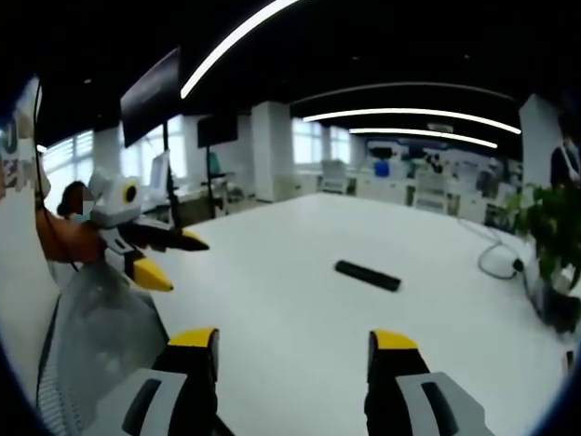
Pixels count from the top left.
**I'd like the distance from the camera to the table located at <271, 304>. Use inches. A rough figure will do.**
13

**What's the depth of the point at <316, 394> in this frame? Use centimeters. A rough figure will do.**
15

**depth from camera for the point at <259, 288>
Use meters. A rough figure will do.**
0.37

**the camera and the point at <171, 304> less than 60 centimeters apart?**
Yes.

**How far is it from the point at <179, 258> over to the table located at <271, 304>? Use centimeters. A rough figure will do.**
34

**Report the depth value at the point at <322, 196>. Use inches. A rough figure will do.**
51

